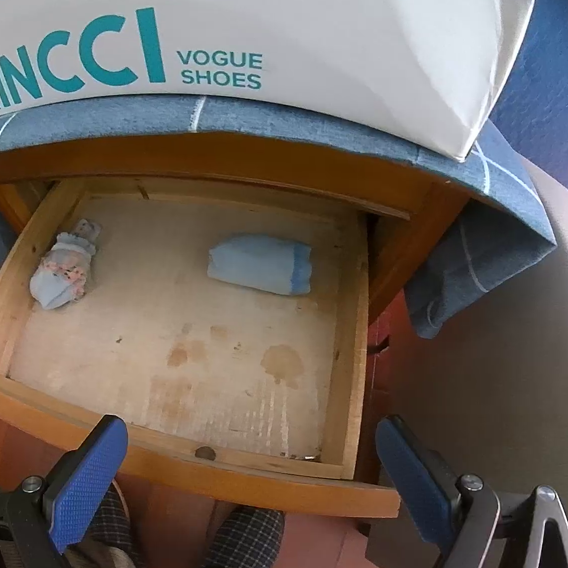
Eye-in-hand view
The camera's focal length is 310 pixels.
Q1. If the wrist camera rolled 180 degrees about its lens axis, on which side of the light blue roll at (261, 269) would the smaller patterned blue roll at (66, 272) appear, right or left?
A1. Right

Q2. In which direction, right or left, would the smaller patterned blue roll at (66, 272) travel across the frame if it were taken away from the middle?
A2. Left

